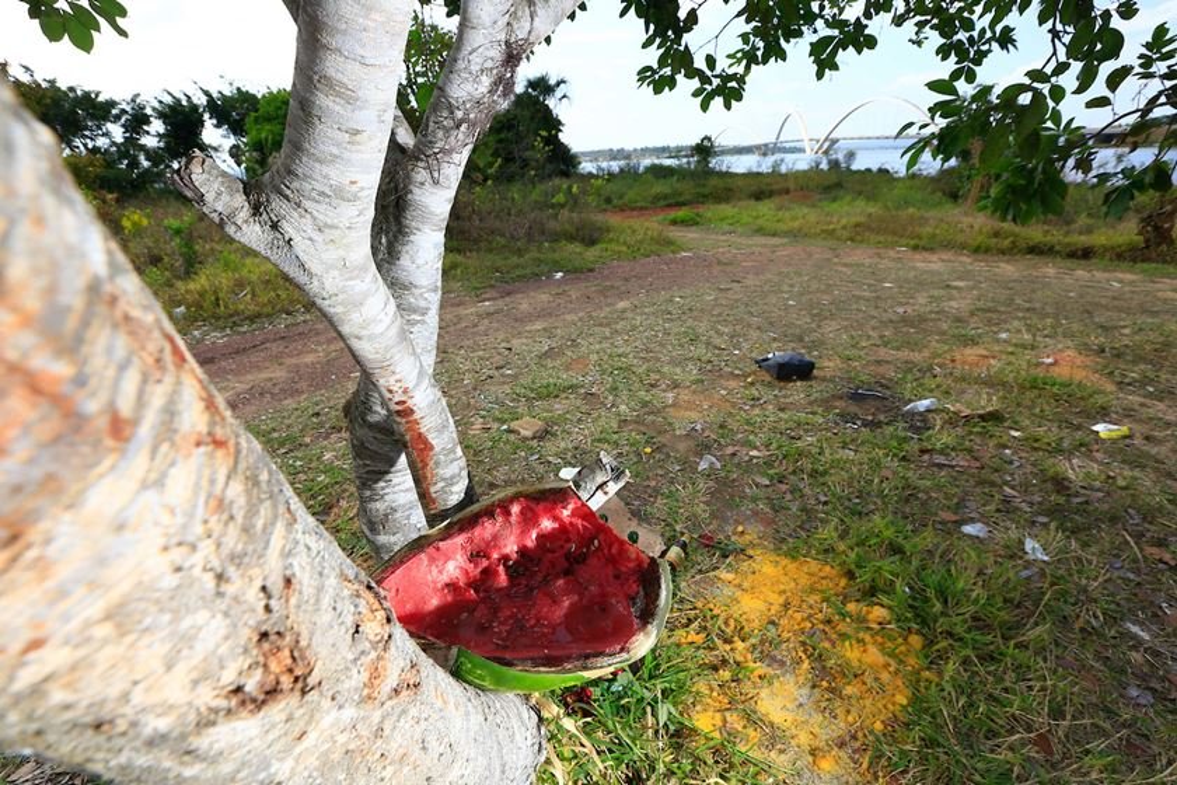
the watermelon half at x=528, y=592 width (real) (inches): 7.8
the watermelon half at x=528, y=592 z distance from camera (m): 0.674
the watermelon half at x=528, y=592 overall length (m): 0.290
